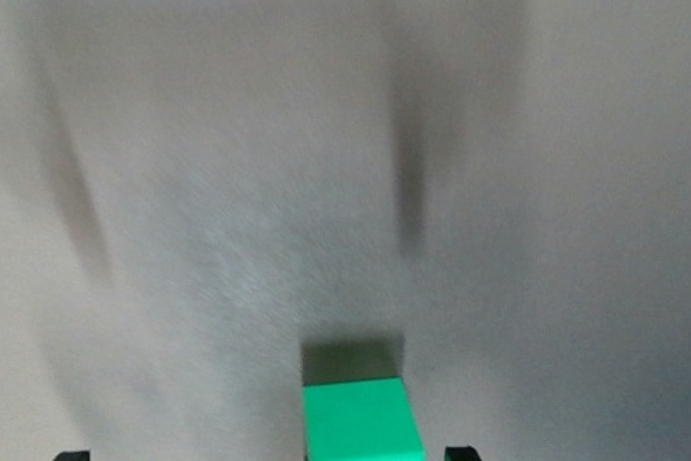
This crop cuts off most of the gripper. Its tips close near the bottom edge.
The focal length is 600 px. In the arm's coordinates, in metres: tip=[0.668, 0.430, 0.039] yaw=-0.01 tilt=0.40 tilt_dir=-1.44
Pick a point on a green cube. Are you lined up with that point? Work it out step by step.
Green cube: at (360, 455)
Where the gripper would land: (267, 357)
Offset right in the image: about 0.027 m
Offset up in the image: about -0.008 m
Image right, in the arm's axes = (cos(yaw), sin(yaw)) = (cos(-0.01), sin(-0.01)) = (1.000, -0.010)
Image up, in the arm's axes = (-sin(yaw), cos(yaw)) = (0.010, 1.000)
Move = offset right * image right + offset up * image up = 0.027 * (1.000, -0.010) + (-0.008) * (0.010, 1.000) = (0.027, -0.008) m
Goal = tip + move = (0.668, 0.430) + (0.027, -0.008) = (0.695, 0.422) m
Length of the move = sqrt(0.027^2 + (-0.008)^2) = 0.028 m
Lined up (within 0.02 m)? 0.028 >= 0.02, so no
